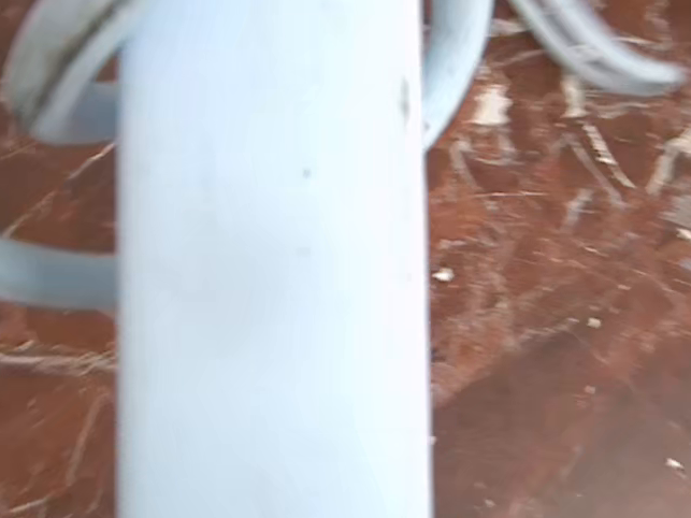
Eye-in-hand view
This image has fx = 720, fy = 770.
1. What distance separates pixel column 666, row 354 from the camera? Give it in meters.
0.327 m
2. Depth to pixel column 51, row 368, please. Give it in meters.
0.308 m
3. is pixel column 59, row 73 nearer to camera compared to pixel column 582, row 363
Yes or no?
yes
